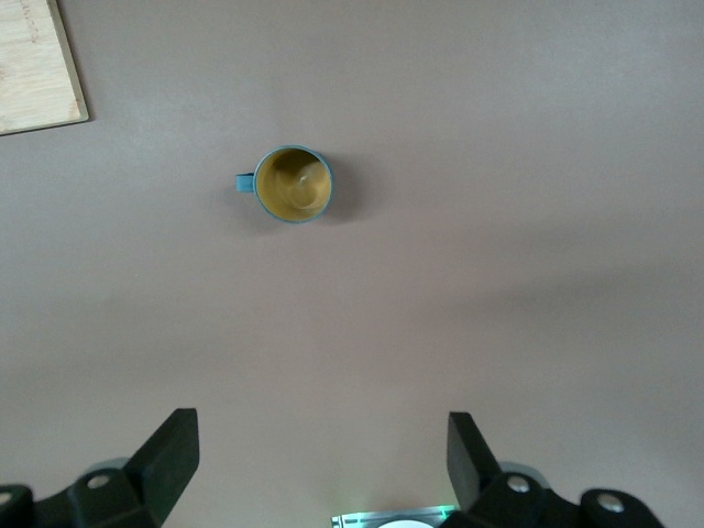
Camera's-eye view: which sideways move, left or right, would risk hitting the handle at (243, 180)? Left.
To retreat from the handle at (243, 180), should a gripper at the image's centre head left or right in the picture? Right.
